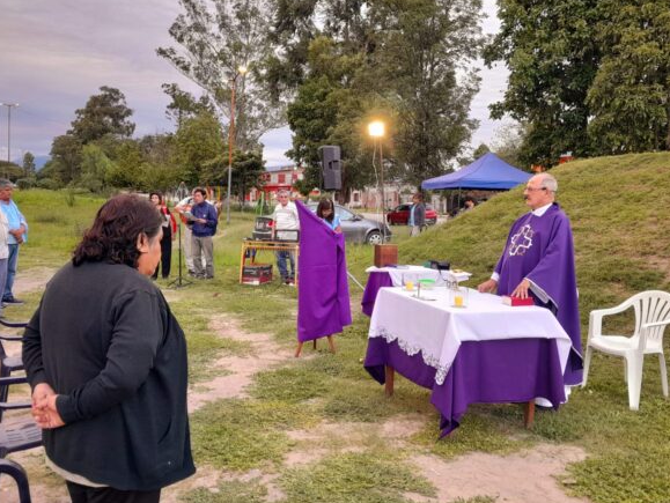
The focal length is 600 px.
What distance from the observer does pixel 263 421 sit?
4.72 meters

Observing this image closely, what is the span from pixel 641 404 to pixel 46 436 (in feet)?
16.1

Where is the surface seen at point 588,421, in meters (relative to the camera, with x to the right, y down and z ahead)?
(1.99, 1.34, 4.79)

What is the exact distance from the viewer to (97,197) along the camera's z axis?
4946cm

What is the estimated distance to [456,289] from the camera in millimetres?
4898

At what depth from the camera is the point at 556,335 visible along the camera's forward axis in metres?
4.35

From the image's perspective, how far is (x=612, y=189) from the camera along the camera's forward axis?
12.2m

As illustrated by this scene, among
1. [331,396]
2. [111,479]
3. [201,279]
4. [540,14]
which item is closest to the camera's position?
[111,479]

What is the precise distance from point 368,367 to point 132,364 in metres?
3.71

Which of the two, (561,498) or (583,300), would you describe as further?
(583,300)

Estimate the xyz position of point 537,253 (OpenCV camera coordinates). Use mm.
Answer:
(1713, 18, 5113)

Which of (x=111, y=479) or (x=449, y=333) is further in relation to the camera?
(x=449, y=333)

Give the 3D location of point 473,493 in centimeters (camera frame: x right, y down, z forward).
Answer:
(83, 144, 364)

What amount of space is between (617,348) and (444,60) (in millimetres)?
24167

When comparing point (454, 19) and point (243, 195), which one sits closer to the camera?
point (454, 19)

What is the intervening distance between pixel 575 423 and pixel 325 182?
18.0ft

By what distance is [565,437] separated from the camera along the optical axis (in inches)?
177

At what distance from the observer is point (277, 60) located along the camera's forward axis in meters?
38.6

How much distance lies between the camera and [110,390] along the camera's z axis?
1.76 meters

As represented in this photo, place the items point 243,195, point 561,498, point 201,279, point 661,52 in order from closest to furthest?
1. point 561,498
2. point 201,279
3. point 661,52
4. point 243,195

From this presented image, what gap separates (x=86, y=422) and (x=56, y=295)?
1.32 feet

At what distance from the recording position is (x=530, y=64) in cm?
2128

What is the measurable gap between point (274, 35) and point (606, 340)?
38.2m
